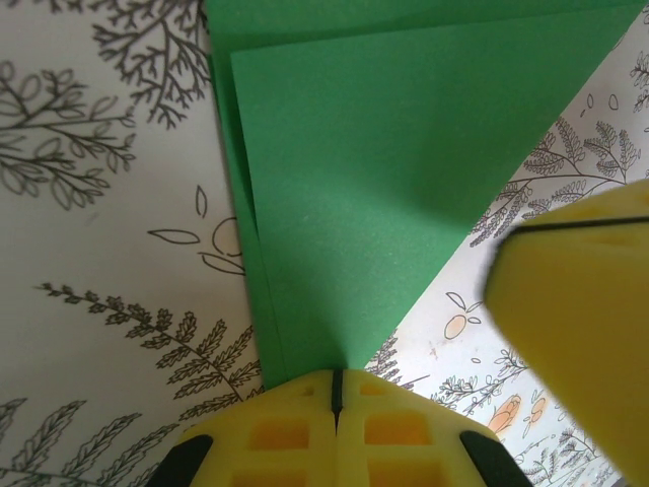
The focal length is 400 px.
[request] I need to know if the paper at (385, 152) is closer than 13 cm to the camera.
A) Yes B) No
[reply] A
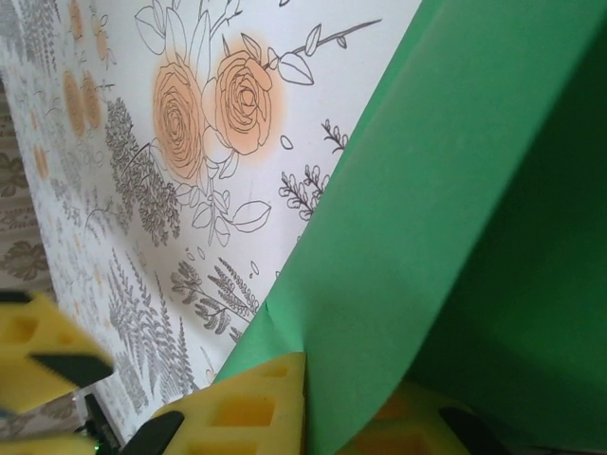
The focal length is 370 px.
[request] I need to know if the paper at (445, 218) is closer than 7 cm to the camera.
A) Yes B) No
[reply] A
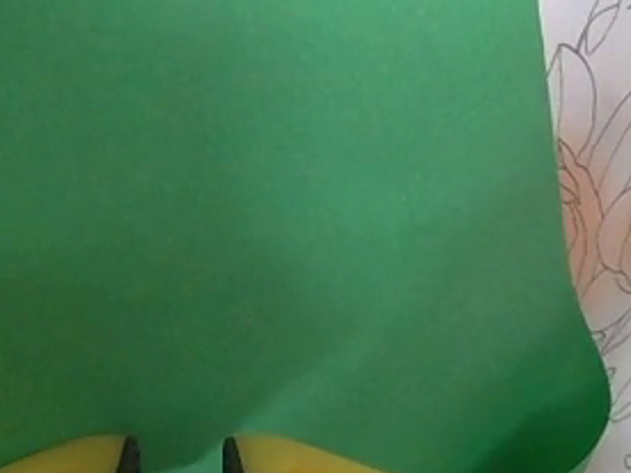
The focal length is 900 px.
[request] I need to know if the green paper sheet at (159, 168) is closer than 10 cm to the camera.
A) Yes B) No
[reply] A
